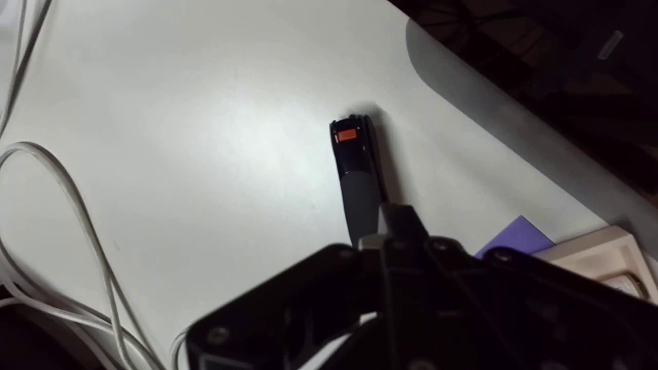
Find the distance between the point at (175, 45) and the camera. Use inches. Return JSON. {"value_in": 14.7}
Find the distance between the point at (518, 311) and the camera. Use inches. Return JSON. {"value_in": 3.6}
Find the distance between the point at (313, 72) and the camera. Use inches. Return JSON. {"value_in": 13.8}
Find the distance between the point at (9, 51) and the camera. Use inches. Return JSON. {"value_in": 16.5}
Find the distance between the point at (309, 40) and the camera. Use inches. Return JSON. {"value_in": 13.6}
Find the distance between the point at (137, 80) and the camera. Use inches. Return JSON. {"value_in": 15.4}
